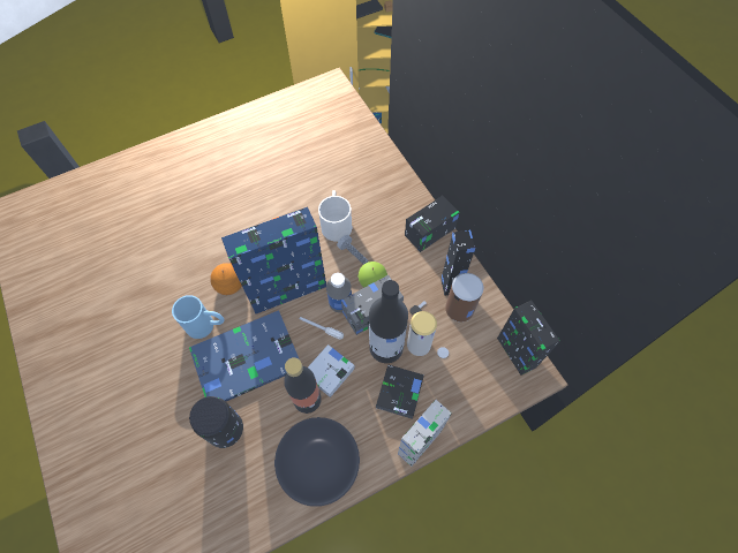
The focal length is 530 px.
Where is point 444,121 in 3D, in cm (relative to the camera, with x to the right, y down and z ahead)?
(21.8, -44.9, 154.7)

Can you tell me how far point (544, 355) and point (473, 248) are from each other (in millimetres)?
260

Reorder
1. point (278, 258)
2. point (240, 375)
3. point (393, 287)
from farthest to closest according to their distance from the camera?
point (240, 375)
point (278, 258)
point (393, 287)

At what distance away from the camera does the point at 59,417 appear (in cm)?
112.0

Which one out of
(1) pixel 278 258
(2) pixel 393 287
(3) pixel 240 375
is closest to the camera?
(2) pixel 393 287

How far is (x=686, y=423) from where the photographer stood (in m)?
1.983

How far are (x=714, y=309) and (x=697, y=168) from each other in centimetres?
162.9

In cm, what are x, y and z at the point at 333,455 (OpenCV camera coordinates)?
(-7.2, 36.5, 108.0)

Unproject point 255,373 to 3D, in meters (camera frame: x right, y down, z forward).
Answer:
(-0.247, 0.212, 1.149)

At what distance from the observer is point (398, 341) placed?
1.069 meters

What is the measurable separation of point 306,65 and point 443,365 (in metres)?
1.557

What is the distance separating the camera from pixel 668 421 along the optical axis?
1.987 m

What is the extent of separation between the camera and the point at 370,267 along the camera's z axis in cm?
121.4

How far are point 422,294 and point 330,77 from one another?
0.755 m

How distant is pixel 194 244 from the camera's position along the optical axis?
131.7 centimetres

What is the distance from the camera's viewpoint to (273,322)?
1205 millimetres

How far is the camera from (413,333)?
3.553 ft

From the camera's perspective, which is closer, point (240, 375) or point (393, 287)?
point (393, 287)

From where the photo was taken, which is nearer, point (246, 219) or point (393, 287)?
point (393, 287)

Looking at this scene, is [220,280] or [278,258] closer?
[278,258]

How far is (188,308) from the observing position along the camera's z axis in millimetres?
1189

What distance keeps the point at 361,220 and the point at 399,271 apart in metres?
0.173

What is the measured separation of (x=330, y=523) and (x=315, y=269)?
1091 mm
